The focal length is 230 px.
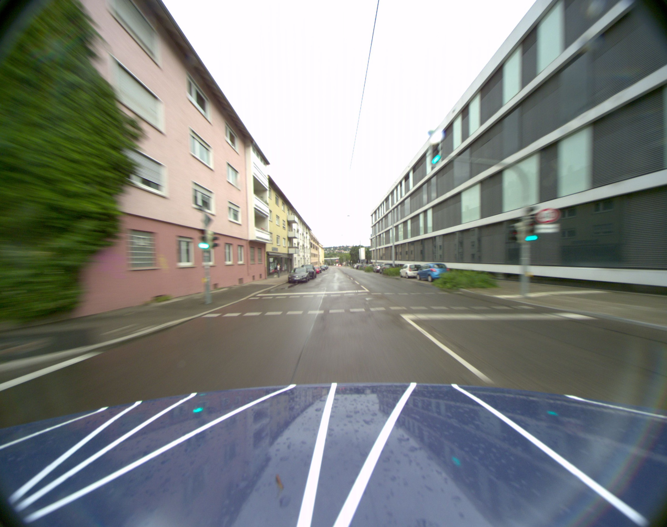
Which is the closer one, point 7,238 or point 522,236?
point 7,238

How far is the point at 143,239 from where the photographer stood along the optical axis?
9.34 meters

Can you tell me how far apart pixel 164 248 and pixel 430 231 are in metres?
27.3

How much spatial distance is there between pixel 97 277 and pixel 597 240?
776 inches

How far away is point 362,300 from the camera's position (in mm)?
10532

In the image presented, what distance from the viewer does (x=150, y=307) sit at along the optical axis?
9171 millimetres

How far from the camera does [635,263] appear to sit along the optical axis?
932 cm

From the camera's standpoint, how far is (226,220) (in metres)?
16.2

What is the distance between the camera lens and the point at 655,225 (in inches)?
343

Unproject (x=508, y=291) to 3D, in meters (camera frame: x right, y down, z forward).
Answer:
(9.09, 1.32, 12.25)

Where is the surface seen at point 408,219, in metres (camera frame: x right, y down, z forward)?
(11.62, -7.38, 37.09)

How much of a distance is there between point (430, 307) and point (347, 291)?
6.24 meters

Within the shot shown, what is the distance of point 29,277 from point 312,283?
16.5m

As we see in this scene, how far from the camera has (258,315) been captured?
8233 millimetres

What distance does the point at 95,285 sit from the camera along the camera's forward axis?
24.0 feet

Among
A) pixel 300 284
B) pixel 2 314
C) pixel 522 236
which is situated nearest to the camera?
pixel 2 314

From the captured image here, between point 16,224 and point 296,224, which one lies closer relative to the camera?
point 16,224

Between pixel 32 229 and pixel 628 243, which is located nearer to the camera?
pixel 32 229

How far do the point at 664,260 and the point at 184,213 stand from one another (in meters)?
19.8

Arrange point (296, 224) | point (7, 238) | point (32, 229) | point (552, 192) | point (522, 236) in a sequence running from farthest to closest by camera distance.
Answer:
point (296, 224) > point (552, 192) > point (522, 236) > point (32, 229) > point (7, 238)

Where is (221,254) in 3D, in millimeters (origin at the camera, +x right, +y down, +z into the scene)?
(-7521, -789, 15624)

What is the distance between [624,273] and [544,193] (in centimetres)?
580

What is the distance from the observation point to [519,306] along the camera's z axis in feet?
28.9
